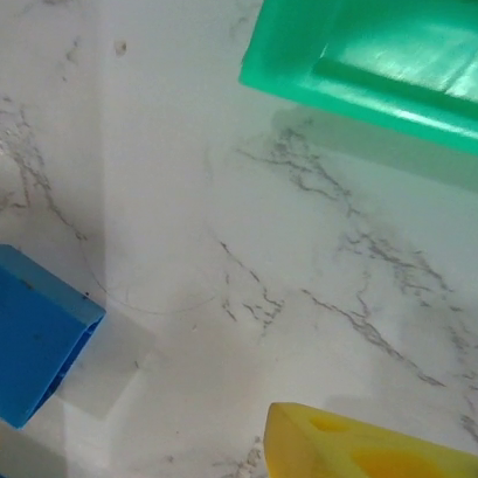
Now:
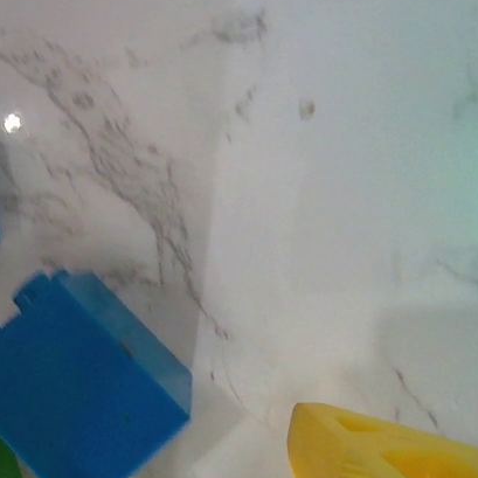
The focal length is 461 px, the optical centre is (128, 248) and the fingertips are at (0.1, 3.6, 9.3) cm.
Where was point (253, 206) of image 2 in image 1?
[90, 130]
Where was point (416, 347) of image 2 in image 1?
[233, 220]
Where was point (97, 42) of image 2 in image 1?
out of view
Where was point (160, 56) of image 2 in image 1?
[3, 24]
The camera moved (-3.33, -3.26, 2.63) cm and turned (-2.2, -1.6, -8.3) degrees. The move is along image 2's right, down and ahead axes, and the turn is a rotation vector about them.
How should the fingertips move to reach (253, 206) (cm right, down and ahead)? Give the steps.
In image 1: (90, 130)
Lens distortion: small
Corrected for the turn = (90, 130) rotated by (2.2, 1.6, 8.3) degrees = (121, 108)
Shift in x = 121 - 253 = -132 px
Pixels from centre = 121 - 128 = -7 px
Depth = (focal length · move right - pixels from centre · move ahead) / shift = (461 · (-3.33) - (-7) · 2.63) / (-132) = (-1535.13 - (-18.41)) / (-132) = -1516.72 / (-132) = 11.5 cm
Right of the camera = (x - centre x) · depth / focal length = (253 - 128) · 11.5 / 461 = 3.1 cm
Down from the camera = (y - centre y) · depth / focal length = (206 - 248) · 11.5 / 461 = -1.0 cm
From the fingertips = (right, down, depth) - fingertips = (3.1, -1.0, 11.5) - (0.1, 3.6, 9.3) = (3.0, -4.6, 2.2) cm
Between the fingers? no
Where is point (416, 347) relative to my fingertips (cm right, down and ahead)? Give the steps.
In image 1: (233, 220)
Lens distortion: small
Corrected for the turn = (233, 220) rotated by (2.2, 1.6, 8.3) degrees = (251, 219)
Shift in x = 251 - 416 = -165 px
Pixels from centre = 251 - 128 = 123 px
Depth = (focal length · move right - pixels from centre · move ahead) / shift = (461 · (-3.33) - 123 · 2.63) / (-165) = (-1535.13 - 323.49) / (-165) = -1858.62 / (-165) = 11.3 cm
Right of the camera = (x - centre x) · depth / focal length = (416 - 128) · 11.3 / 461 = 7.1 cm
Down from the camera = (y - centre y) · depth / focal length = (347 - 248) · 11.3 / 461 = 2.4 cm
From the fingertips = (right, down, depth) - fingertips = (7.1, 2.4, 11.3) - (0.1, 3.6, 9.3) = (7.0, -1.2, 2.0) cm
Between the fingers? no
